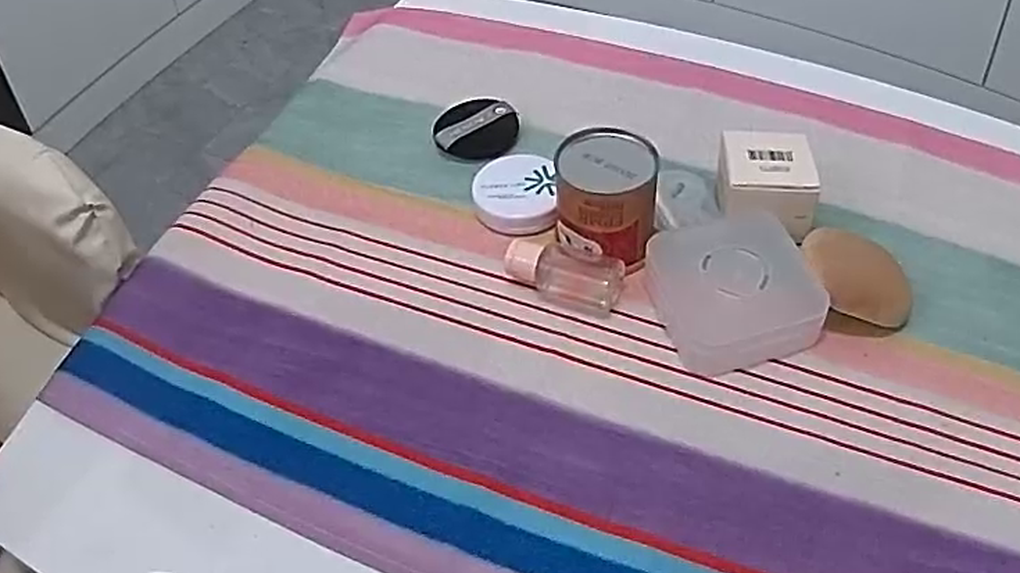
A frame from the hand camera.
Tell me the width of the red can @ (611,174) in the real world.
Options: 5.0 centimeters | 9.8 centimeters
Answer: 5.0 centimeters
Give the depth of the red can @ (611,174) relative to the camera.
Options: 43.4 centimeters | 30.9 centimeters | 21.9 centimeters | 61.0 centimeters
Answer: 43.4 centimeters
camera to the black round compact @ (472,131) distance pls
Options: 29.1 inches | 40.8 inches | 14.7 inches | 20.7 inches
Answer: 20.7 inches
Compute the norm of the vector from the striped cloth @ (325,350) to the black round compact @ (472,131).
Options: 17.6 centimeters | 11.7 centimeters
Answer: 17.6 centimeters
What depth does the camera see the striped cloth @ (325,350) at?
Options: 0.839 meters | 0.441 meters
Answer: 0.441 meters
